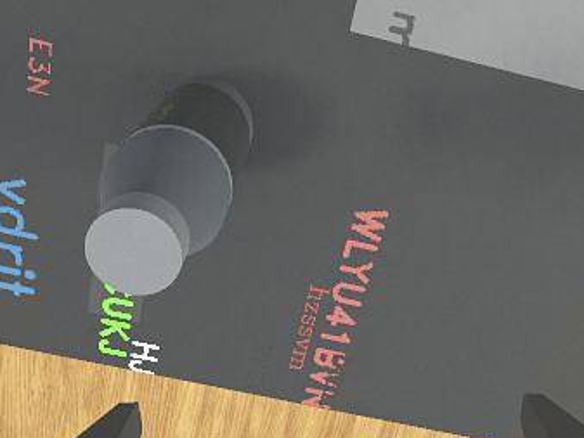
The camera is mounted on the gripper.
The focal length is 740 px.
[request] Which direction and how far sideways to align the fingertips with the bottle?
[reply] 5.2 cm left to line up with the bottle.
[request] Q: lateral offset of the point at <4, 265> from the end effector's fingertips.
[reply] Approximately 16.7 cm left.
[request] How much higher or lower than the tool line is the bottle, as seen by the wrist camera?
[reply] Moving 1.3 cm up aligns it.
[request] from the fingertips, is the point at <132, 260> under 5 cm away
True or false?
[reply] false
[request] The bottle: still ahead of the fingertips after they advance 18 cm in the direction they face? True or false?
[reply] false
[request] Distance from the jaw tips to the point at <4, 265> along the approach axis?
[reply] Approximately 21.6 cm.
